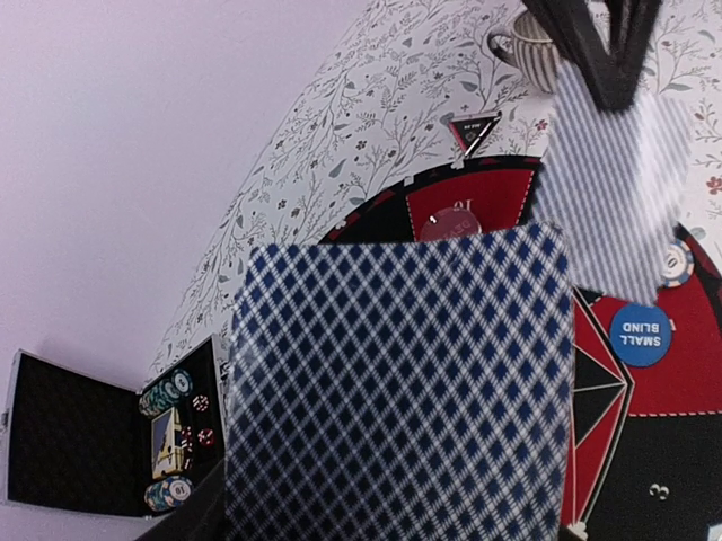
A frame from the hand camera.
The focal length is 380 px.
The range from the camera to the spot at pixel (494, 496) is 1.9in.
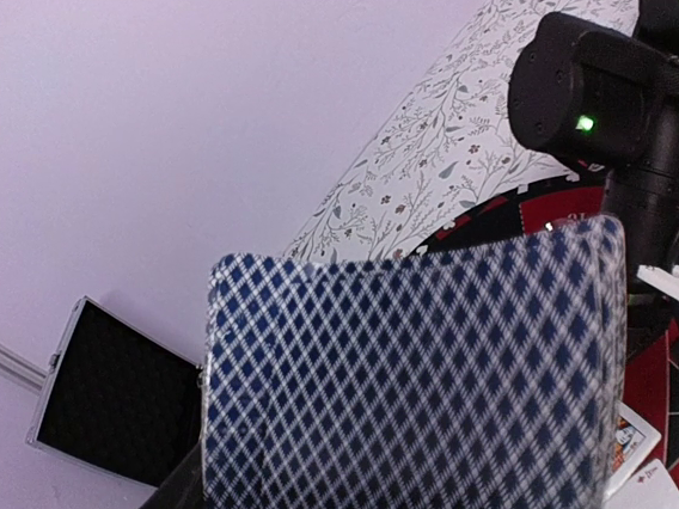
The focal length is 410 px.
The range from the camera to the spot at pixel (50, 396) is 14.1in.
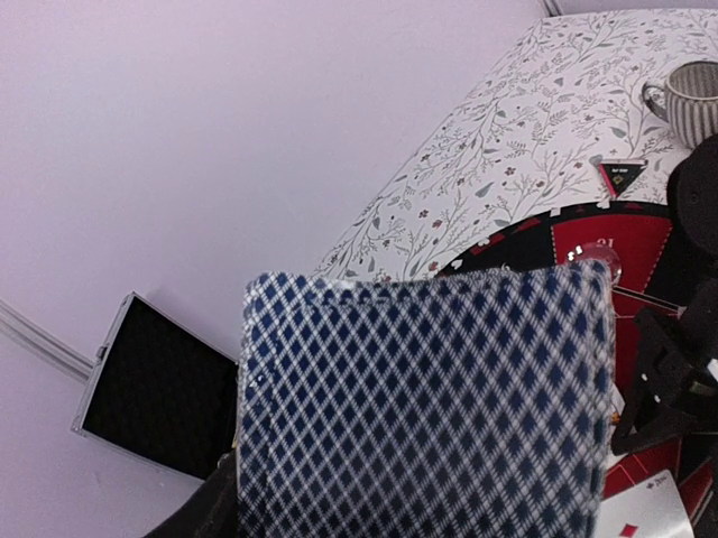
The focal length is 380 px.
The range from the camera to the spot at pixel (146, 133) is 18.7in.
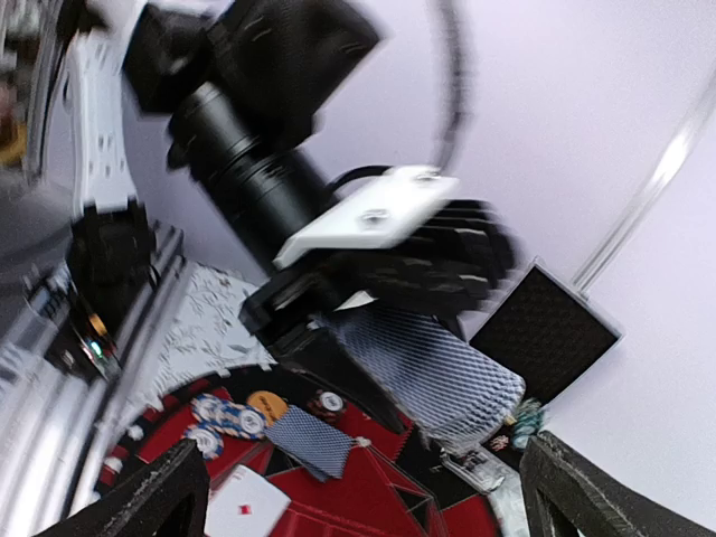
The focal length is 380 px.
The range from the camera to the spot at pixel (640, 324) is 22.0in.
